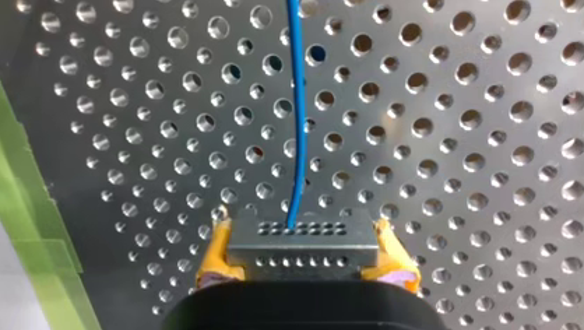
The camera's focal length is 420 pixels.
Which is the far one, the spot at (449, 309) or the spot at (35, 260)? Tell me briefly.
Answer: I think the spot at (35, 260).
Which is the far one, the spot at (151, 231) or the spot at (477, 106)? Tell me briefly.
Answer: I think the spot at (151, 231).
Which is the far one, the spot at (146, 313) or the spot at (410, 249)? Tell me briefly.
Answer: I think the spot at (146, 313).
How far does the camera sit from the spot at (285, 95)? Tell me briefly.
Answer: Somewhere near 7.6 inches.
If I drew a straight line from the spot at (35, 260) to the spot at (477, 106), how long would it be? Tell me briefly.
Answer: ~10.6 inches
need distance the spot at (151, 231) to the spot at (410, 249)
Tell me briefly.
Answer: Best guess: 5.6 inches.
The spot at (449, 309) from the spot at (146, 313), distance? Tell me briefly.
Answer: The distance is about 7.2 inches.
